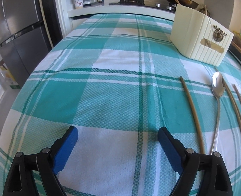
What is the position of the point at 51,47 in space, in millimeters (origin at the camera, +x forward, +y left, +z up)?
(601, 492, 367)

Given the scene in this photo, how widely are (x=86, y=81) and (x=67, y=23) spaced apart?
0.628 metres

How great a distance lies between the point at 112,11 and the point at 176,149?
2.235ft

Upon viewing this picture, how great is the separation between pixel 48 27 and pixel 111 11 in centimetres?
40.7

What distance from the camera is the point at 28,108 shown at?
4.93 inches

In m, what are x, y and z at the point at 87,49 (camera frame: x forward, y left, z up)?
(0.219, 0.075, 0.109)

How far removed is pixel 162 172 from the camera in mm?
87

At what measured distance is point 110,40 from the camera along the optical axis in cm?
24.7

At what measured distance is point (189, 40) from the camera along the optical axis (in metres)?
0.189

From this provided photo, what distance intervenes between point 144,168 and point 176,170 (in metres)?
0.038

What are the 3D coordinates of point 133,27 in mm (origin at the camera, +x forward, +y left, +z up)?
(329, -49, 253)

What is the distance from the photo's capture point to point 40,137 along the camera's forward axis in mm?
103

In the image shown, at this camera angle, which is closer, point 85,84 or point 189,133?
point 189,133

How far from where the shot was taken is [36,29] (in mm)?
467

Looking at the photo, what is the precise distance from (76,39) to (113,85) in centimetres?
22.0

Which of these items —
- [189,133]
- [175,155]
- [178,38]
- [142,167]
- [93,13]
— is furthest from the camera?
[93,13]

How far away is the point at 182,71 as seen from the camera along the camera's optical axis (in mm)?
184

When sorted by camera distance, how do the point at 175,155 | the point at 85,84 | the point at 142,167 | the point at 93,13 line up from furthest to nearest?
the point at 93,13, the point at 85,84, the point at 142,167, the point at 175,155

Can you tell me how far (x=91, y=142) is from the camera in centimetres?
10.6

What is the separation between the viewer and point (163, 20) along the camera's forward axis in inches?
17.83

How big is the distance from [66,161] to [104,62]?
16.5cm

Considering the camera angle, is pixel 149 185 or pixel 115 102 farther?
pixel 115 102
